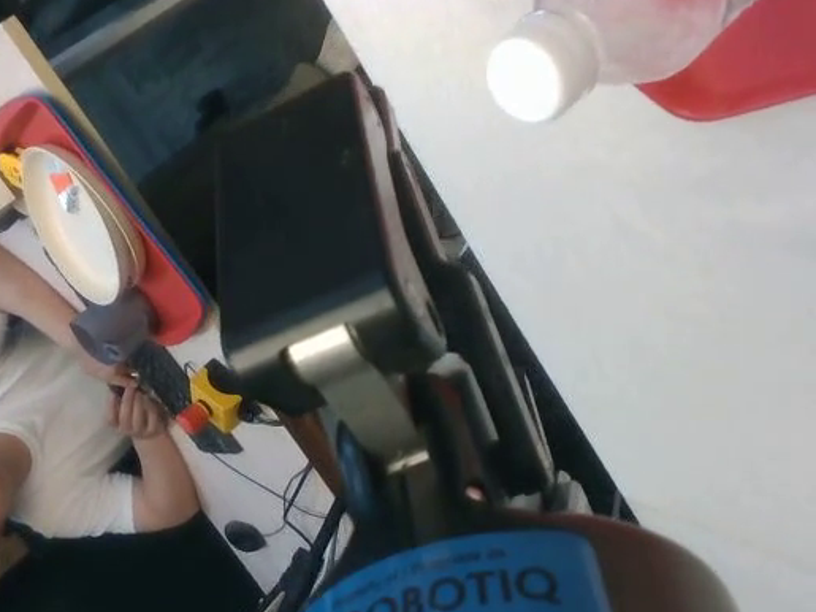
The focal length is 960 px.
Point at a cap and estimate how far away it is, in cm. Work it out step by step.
Pixel: (542, 67)
Endpoints: (502, 108), (585, 25)
Size in the image = sqrt((585 - 502)^2 + (108 - 25)^2) = 117 px
True size ≈ 3.8 cm
Distance = focal length * true size / size in the image = 960 * 3.8 / 117 = 31.2 cm
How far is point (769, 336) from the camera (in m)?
0.619
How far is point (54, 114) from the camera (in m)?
1.212
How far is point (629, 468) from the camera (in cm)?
81.2
